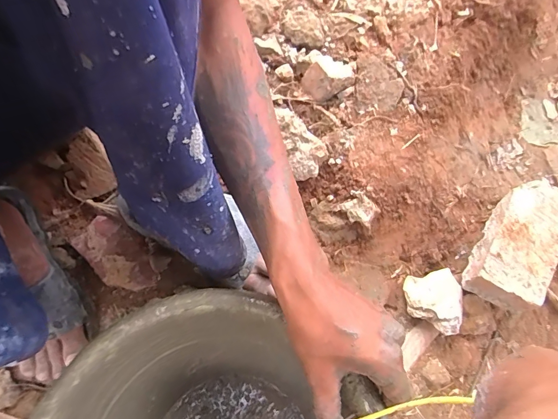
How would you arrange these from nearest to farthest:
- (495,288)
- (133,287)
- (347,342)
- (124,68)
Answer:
(124,68), (347,342), (495,288), (133,287)

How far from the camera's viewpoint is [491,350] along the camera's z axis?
473mm

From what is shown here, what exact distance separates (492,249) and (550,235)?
77 mm

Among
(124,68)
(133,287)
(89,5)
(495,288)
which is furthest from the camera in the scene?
(133,287)

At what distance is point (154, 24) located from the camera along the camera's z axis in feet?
0.60

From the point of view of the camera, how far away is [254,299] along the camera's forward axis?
342 millimetres

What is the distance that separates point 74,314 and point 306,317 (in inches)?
13.05

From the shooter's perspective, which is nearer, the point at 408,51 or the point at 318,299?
the point at 318,299

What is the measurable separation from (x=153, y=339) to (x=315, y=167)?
0.916ft

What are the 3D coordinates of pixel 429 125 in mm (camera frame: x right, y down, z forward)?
(216, -119, 537)

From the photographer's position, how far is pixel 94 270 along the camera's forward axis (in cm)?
51.4

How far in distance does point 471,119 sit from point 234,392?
531mm

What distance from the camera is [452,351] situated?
46.6 centimetres

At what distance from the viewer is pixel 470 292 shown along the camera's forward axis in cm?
47.5

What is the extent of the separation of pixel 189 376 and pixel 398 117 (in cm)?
43.8

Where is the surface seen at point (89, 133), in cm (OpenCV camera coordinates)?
(-24.7, -9.7, 51.2)

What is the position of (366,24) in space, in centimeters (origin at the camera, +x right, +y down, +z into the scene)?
(12.6, -26.3, 55.3)

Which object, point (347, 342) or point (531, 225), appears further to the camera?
point (531, 225)

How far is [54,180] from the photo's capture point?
1.779 feet

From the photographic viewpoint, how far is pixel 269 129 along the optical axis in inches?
13.02

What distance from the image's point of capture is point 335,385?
0.29 metres

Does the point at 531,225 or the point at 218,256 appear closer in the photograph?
the point at 218,256

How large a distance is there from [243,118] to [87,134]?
0.29 metres
